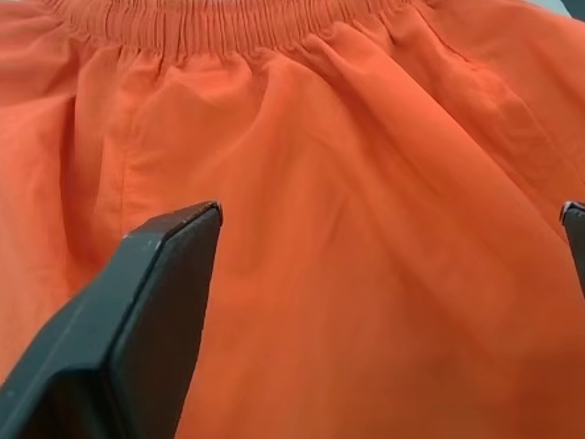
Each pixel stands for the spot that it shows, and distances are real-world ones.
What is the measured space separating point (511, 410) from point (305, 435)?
0.06m

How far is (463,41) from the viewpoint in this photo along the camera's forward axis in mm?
195

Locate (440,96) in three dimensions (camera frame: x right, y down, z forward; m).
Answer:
(0.053, -0.044, 0.181)

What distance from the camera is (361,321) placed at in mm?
158

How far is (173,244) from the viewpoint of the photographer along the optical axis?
8.3 cm

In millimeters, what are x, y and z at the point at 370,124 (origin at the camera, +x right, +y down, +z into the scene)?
(28, -34, 182)

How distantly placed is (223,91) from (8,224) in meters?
0.10

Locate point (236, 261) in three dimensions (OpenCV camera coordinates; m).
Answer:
(-0.019, 0.014, 0.184)

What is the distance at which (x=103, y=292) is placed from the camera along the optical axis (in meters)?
0.07

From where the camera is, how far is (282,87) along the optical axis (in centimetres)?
20.5

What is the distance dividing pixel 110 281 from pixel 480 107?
14.3cm

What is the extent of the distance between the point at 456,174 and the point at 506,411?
0.07m

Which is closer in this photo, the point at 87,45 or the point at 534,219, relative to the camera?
the point at 534,219

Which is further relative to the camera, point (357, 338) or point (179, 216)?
point (357, 338)

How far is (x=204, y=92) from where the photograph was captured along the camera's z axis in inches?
8.68

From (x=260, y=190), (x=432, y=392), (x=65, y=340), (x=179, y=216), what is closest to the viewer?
(x=65, y=340)

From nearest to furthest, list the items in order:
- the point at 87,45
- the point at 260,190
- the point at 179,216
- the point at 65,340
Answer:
the point at 65,340
the point at 179,216
the point at 260,190
the point at 87,45

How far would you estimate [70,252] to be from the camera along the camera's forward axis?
0.660ft

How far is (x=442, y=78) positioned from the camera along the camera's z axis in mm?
184

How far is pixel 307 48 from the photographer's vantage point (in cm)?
21.5

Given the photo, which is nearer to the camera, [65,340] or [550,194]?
[65,340]

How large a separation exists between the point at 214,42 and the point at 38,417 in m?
0.20

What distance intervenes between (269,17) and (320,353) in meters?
0.15
